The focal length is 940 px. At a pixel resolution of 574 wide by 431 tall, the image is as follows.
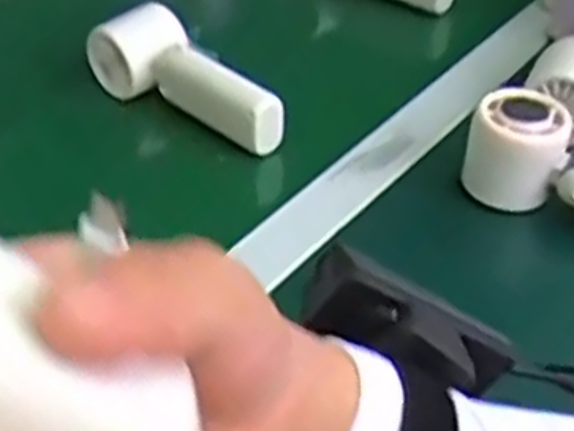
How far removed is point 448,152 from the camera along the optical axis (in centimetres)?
59.4

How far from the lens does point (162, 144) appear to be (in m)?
0.702

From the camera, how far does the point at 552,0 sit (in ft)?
2.581

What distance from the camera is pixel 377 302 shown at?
298 mm

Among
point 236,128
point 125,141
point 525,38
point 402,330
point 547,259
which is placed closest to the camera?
point 402,330

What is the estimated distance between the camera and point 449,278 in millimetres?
614

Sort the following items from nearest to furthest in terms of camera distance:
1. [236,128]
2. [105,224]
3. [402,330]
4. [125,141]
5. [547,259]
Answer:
[105,224]
[402,330]
[547,259]
[236,128]
[125,141]

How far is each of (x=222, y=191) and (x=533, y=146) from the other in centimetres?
22.9

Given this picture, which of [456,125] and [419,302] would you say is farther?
[456,125]

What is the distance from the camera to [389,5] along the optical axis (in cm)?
85.0

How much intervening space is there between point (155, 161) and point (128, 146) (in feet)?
0.090

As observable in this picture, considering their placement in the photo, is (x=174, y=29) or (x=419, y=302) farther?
(x=174, y=29)

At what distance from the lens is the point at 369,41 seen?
0.875m

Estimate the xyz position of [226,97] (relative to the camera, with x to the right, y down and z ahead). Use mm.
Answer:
(-40, -79, 629)

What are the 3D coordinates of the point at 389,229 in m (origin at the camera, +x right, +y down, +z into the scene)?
(0.068, 0.010, 0.627)

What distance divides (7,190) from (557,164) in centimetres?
46.7

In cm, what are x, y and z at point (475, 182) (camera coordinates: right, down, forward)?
(11.6, -2.0, 58.5)

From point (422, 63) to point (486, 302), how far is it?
318 millimetres

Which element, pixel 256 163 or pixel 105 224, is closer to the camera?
pixel 105 224

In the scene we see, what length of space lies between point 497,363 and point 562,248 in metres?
0.268

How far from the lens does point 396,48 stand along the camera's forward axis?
867 mm

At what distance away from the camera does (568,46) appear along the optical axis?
2.131 ft

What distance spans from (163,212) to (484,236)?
25.7 centimetres
